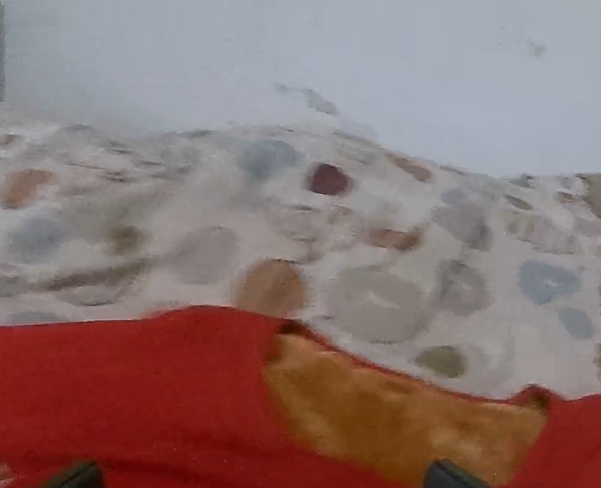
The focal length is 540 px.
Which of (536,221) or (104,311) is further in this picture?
(536,221)

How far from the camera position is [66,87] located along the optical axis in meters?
1.579

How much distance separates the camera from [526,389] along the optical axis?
32.2 centimetres

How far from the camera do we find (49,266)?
1.471 feet

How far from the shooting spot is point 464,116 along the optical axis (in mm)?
1205

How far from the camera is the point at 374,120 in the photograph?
128.7cm

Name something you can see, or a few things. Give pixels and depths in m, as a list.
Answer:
- red garment (3, 393): 0.286 m

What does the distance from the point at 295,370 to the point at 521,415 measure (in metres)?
0.141

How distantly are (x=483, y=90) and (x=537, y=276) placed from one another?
2.821ft

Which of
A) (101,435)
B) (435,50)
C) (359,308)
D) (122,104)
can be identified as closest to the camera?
(101,435)

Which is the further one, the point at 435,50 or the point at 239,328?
the point at 435,50

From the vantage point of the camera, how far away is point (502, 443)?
11.05 inches

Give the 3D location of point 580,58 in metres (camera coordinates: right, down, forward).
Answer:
(0.624, -0.437, 1.065)

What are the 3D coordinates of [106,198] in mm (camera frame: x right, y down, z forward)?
(-179, -46, 486)

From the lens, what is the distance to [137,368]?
0.300 meters

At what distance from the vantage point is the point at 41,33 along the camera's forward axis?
156.2 cm

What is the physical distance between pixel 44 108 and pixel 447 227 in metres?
1.577

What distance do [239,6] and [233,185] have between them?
39.42 inches
